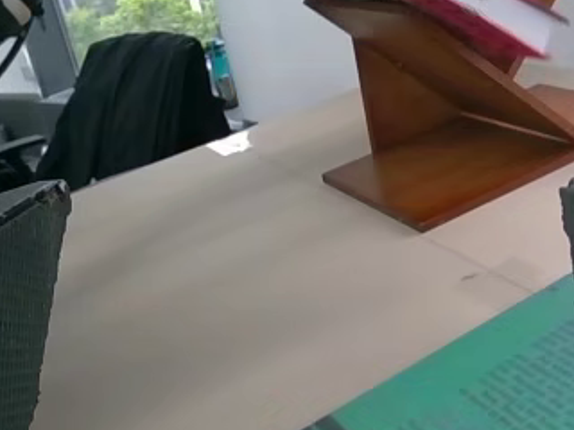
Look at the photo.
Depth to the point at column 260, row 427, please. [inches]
15.2 inches

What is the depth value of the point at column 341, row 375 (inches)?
15.9 inches

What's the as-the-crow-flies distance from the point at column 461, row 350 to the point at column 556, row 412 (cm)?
6.1 centimetres

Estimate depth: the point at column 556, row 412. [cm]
31.5 centimetres

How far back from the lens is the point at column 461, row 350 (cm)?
36.7 centimetres

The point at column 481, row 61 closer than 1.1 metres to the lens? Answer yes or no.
Yes

